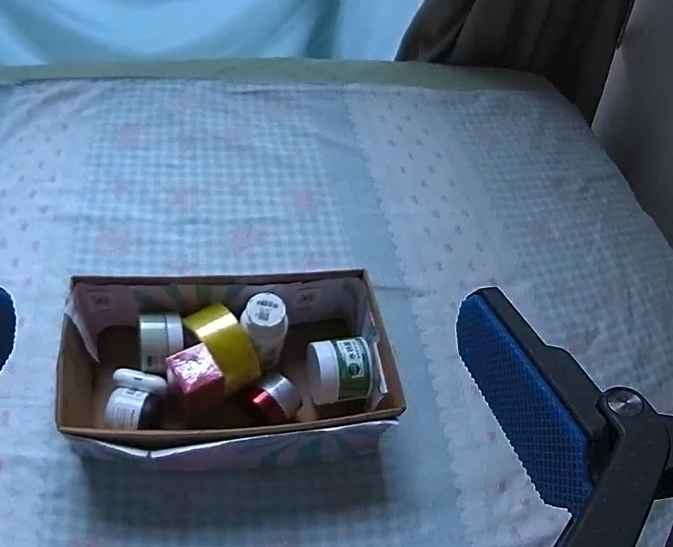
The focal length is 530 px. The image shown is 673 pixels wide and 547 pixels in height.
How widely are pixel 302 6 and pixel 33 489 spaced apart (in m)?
1.032

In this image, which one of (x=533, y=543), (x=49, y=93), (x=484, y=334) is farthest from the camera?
(x=49, y=93)

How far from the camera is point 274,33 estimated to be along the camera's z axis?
3.521 feet

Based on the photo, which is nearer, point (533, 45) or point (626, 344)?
point (626, 344)

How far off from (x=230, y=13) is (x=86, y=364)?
0.833 m

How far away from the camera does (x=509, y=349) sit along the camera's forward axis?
4.06 inches

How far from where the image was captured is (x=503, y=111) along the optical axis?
2.971 ft

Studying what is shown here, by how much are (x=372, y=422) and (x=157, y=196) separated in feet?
1.380

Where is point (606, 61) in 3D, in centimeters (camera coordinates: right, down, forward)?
(61.9, -41.7, 99.3)

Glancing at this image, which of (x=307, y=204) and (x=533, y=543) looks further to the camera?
(x=307, y=204)

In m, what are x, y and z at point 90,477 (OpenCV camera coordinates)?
(-0.227, 0.215, 0.458)

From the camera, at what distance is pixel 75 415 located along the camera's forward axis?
0.438 m

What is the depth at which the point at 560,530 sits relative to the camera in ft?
1.628

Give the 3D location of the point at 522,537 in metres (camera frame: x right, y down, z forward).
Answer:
(0.205, 0.290, 0.490)

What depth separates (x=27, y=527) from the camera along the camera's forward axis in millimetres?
408

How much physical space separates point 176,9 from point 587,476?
44.65 inches

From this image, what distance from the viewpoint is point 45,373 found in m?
0.507

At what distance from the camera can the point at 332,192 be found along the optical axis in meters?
0.738

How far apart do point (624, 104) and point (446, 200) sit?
1.937 ft

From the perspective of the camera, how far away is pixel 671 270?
2.441 feet

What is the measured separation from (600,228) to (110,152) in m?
0.770

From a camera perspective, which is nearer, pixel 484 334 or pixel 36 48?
pixel 484 334

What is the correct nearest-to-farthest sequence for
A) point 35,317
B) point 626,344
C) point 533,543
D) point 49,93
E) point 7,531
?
point 7,531 → point 533,543 → point 35,317 → point 626,344 → point 49,93
